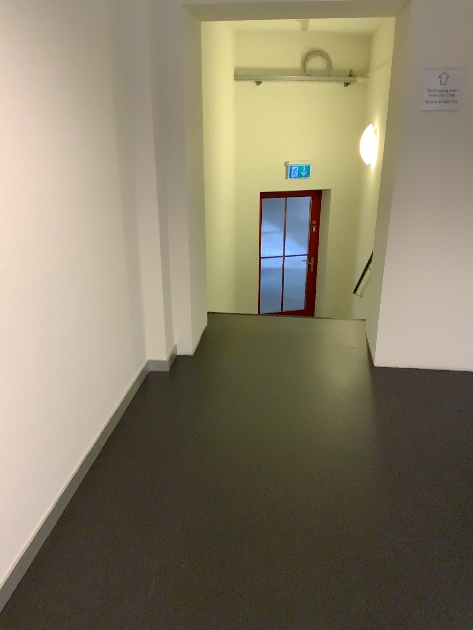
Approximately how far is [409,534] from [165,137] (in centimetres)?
243

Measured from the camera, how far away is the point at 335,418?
289 cm

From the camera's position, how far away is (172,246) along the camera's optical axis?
3367 mm

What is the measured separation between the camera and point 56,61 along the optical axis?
2.01 metres

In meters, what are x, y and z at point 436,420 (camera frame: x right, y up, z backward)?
(1.08, -0.61, -2.85)

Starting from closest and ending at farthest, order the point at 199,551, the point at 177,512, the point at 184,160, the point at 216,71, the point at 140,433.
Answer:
the point at 199,551 → the point at 177,512 → the point at 140,433 → the point at 184,160 → the point at 216,71

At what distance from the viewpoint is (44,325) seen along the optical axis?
2006mm

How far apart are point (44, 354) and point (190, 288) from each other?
1.64 m

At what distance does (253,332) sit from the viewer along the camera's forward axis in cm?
400

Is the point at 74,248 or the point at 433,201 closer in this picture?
the point at 74,248

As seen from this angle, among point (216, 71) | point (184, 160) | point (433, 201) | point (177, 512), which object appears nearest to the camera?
point (177, 512)

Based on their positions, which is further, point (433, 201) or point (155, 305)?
point (155, 305)

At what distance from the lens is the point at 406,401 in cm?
306

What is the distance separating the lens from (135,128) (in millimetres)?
2863

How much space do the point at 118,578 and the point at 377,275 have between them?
225cm

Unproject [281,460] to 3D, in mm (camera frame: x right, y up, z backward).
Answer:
(217, -728, -2521)

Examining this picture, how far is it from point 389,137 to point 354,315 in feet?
5.86

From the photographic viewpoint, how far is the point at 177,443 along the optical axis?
2654 mm

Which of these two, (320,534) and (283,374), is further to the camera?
(283,374)

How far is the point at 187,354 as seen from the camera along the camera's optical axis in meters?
3.60

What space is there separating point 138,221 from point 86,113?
2.71 feet

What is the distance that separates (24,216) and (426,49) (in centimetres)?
229

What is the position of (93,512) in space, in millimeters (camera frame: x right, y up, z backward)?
(-589, -847, -2189)
